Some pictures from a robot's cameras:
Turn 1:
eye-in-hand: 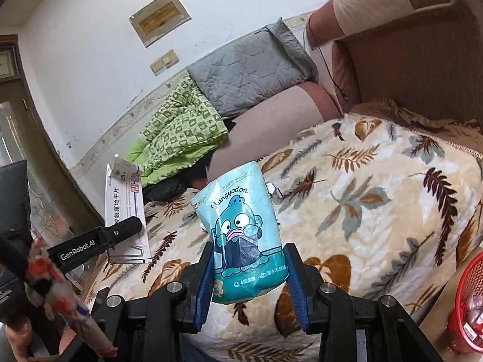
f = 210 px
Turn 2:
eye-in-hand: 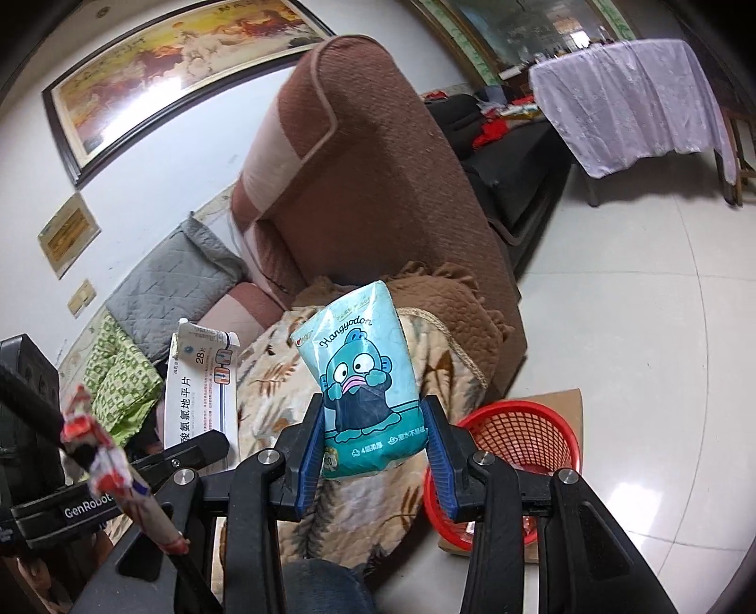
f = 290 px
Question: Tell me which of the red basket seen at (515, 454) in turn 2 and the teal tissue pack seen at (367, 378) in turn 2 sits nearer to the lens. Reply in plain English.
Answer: The teal tissue pack is the nearer one.

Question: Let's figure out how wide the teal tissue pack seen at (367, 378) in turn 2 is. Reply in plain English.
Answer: Around 3.7 cm across.

